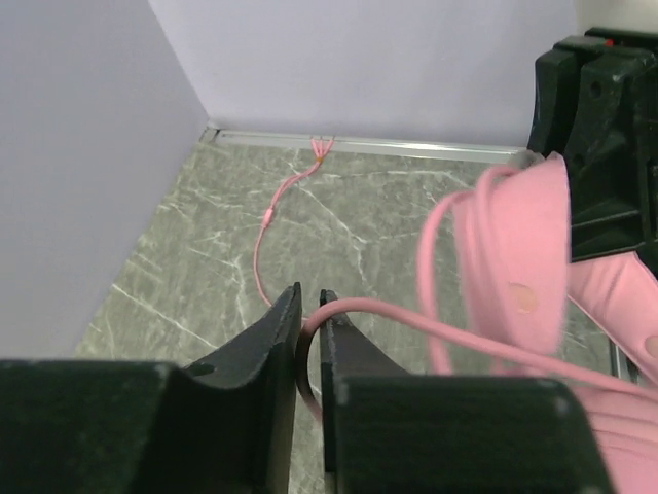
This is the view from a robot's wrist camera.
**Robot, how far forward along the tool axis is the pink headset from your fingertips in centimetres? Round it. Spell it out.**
two centimetres

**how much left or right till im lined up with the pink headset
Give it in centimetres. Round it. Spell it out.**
right seven centimetres

